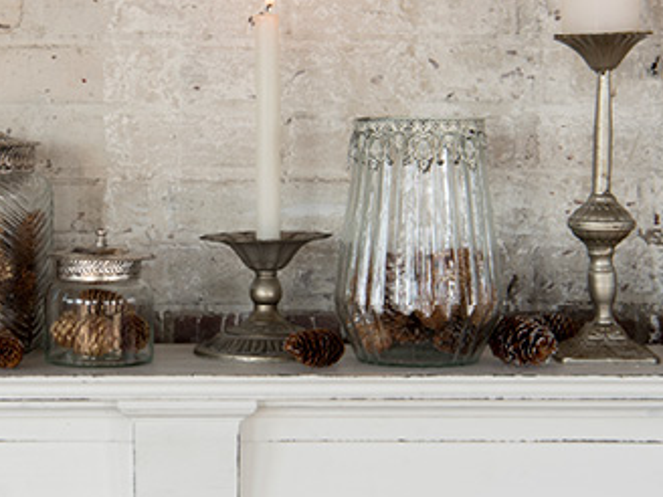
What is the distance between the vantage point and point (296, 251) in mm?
1222

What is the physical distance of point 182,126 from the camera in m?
1.31

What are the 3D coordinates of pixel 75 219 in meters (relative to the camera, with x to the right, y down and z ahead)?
(-0.26, -0.03, 1.32)

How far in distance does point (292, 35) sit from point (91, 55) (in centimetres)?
20

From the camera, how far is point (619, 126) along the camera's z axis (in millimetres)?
1336

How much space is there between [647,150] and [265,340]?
1.45 feet

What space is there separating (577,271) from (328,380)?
33 cm

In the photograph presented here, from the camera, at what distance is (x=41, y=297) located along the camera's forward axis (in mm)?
1242

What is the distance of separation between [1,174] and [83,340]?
18 centimetres

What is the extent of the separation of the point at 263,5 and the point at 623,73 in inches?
14.7

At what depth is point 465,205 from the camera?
1186mm

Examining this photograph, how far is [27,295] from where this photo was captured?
48.0 inches

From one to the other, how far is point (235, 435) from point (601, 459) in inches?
13.2

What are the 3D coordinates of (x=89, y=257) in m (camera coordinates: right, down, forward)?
(-0.22, 0.01, 1.16)

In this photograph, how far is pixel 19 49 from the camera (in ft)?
4.26

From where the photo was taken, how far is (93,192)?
132cm

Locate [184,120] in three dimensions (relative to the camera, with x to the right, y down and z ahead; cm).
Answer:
(-15, -13, 131)

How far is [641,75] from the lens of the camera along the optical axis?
133 centimetres
